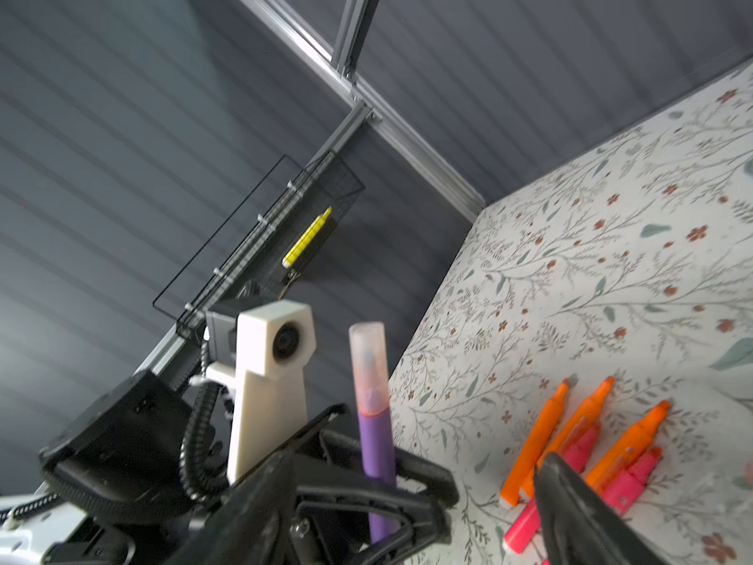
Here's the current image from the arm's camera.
Query: I need the approach-axis distance from the fingertips to the purple pen at 366,334. Measure in centimeters.
Result: Something like 5.1 cm.
Query: If we only count the gripper's forward direction, how far is the orange pen at 551,414 from the fingertips? Measure in centimeters.
Result: 15.9 cm in the pointing direction.
Query: Shift the hand to face the purple pen at 366,334: how much over and up or down? Measure in centimeters.
Result: 2.3 cm to the left and 1.0 cm up, roughly.
Query: Which way is the orange pen at 551,414 from the fingertips, left or right, and how far? Measure in centimeters.
Result: Estimate: 12.1 cm to the right.
